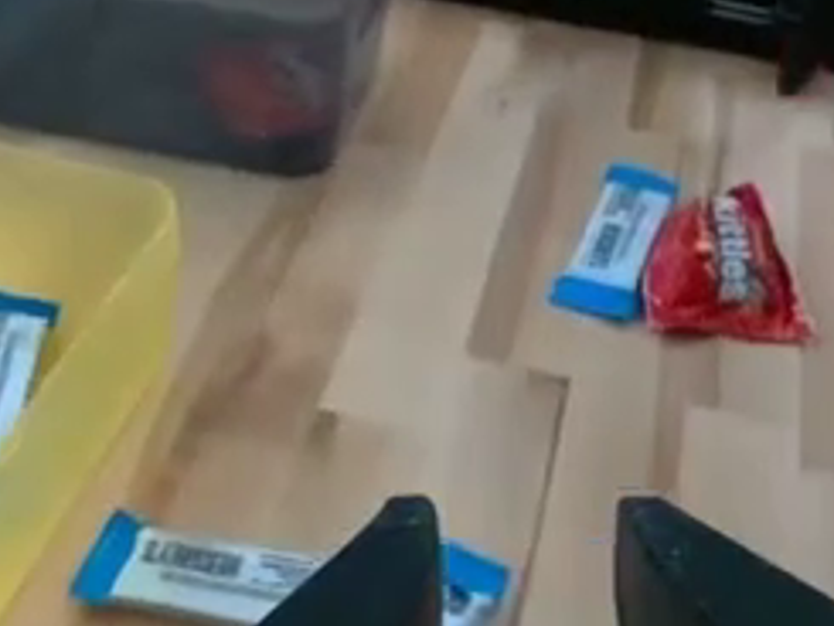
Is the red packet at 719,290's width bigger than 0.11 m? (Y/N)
N.

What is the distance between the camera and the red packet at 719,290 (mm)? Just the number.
451

